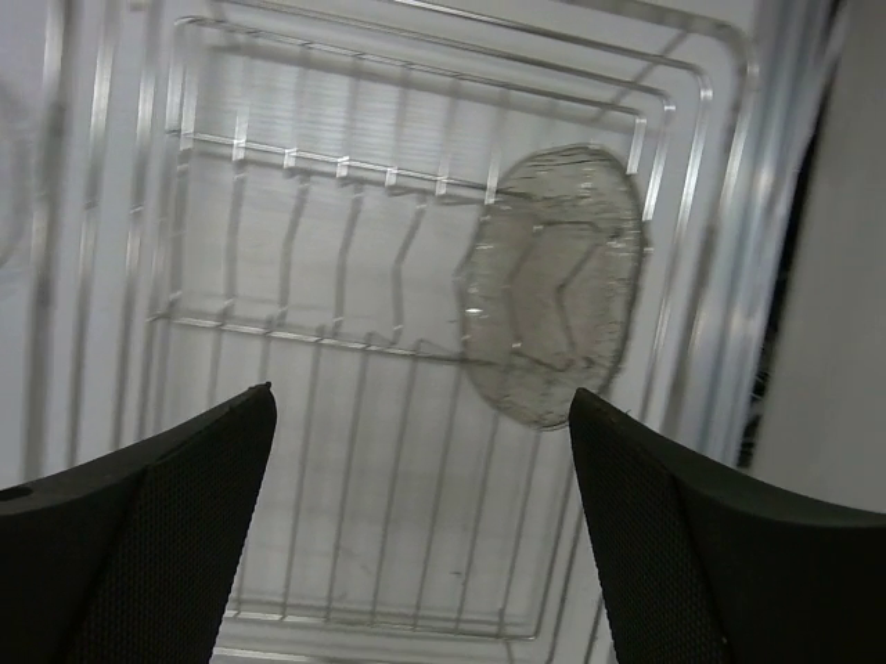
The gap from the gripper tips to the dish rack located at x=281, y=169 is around 248 mm.
